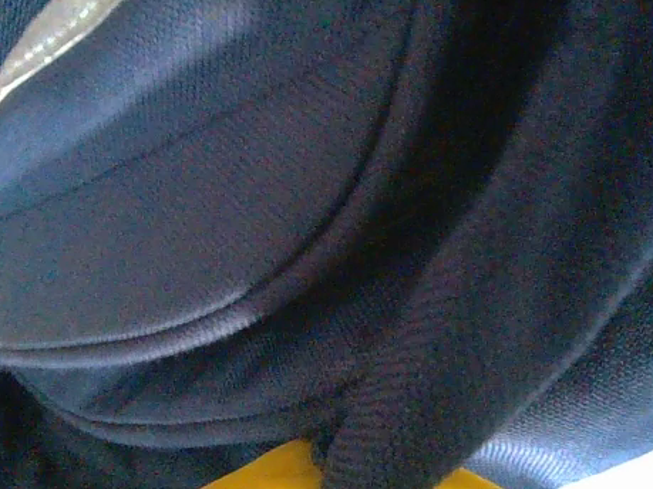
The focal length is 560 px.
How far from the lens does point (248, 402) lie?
0.127m

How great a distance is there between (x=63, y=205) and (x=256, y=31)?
2.81 inches

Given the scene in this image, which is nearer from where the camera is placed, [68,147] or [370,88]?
[370,88]

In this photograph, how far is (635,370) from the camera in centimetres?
10.4

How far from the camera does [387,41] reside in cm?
10.6

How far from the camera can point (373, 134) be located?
0.356ft

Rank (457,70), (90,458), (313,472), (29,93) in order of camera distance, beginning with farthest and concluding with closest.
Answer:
(90,458) > (29,93) > (457,70) > (313,472)

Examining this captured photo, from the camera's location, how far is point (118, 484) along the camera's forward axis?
0.610 feet

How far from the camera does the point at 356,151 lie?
0.360ft

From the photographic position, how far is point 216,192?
0.122m

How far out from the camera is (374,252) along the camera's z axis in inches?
4.68

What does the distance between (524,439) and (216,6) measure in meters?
0.103

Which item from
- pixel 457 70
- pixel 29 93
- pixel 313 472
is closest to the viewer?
pixel 313 472

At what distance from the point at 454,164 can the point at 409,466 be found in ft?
0.195

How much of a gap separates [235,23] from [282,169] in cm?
2.9

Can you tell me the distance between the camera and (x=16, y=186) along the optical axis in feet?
0.483

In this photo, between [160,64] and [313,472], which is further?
[160,64]

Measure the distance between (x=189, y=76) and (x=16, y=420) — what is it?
0.526 feet

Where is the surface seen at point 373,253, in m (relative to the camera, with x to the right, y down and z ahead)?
(0.010, 0.002, 0.119)

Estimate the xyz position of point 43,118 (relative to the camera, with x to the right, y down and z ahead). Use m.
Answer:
(-0.066, -0.029, 0.132)

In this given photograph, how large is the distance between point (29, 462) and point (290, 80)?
0.175m

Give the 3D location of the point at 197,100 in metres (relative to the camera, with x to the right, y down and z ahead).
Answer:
(-0.027, -0.030, 0.120)

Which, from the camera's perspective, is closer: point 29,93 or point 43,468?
point 29,93
